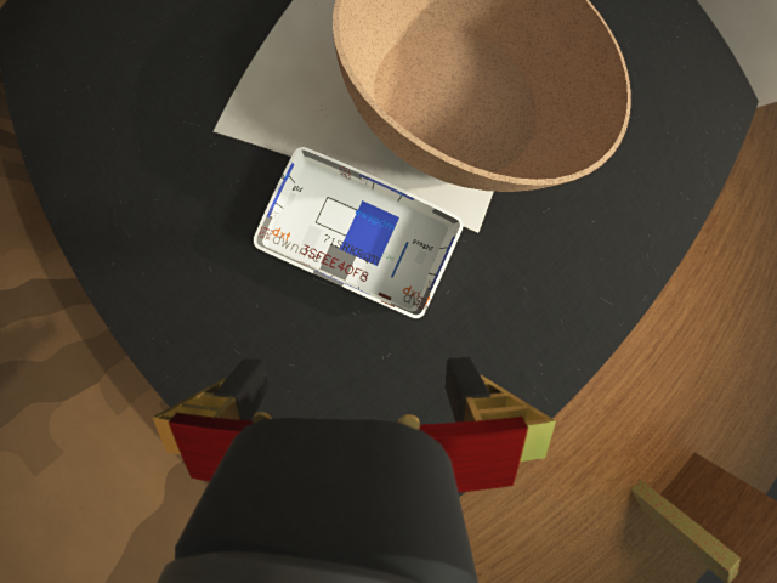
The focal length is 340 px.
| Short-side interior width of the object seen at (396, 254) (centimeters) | 7.8 |
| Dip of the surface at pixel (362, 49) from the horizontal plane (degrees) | 70 |
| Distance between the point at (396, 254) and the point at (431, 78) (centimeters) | 16.6 |
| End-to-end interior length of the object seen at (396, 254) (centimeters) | 13.3 |
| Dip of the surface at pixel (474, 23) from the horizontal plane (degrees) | 64 |
